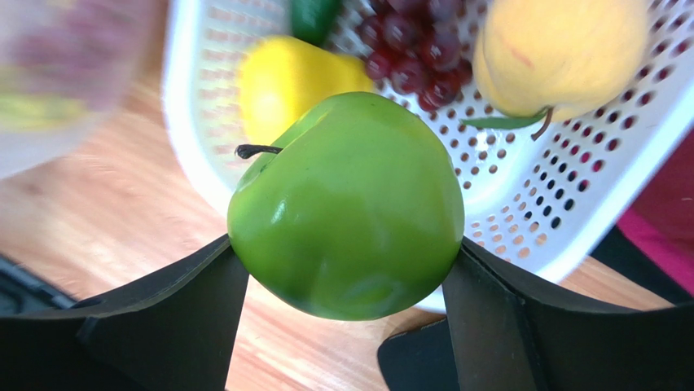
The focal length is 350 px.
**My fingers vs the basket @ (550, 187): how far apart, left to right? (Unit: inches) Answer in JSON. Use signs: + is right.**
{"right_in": 4.9}

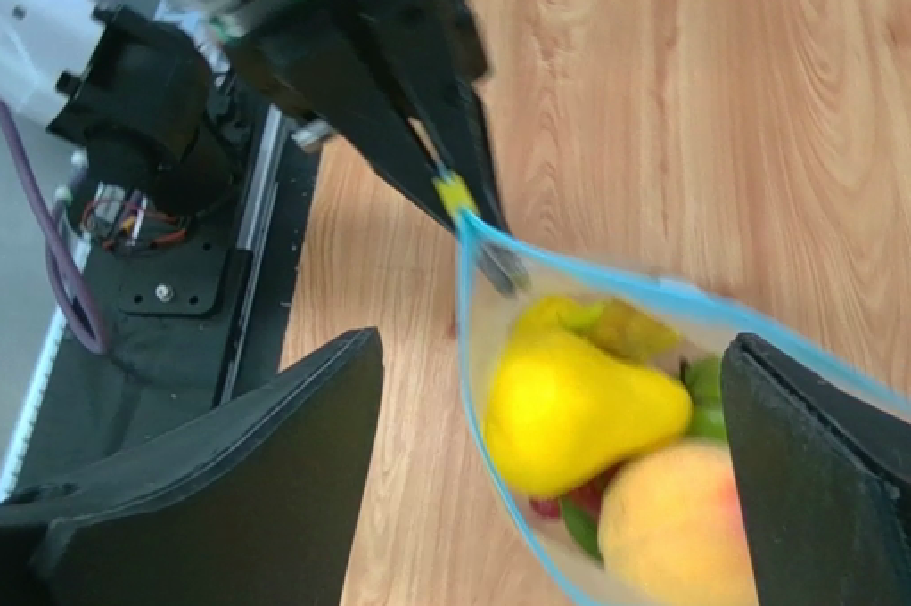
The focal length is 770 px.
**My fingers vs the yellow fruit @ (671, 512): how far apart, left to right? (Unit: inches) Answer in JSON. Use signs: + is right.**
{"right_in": 1.9}

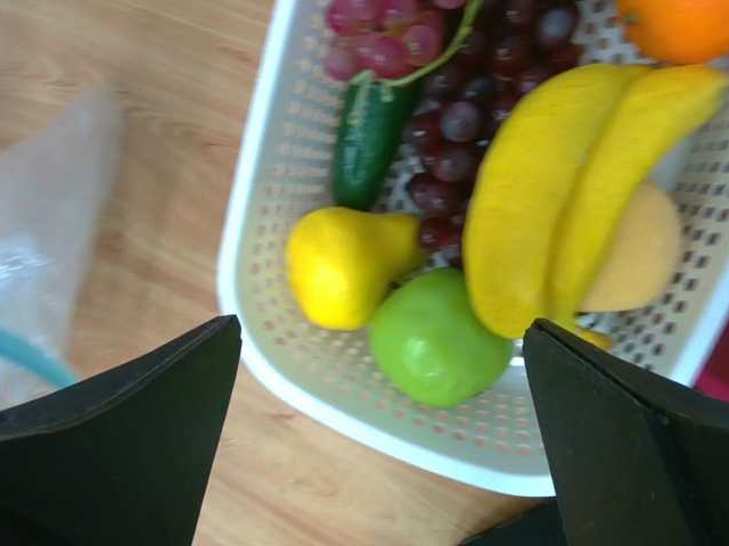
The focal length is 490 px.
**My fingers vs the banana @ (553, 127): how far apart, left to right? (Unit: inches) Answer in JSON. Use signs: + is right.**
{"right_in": 2.8}

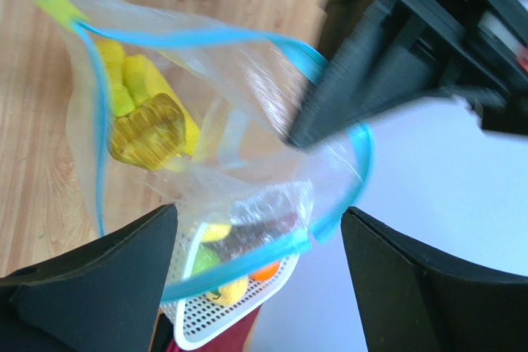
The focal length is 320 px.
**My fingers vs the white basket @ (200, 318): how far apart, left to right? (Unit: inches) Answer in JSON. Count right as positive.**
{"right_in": -3.5}

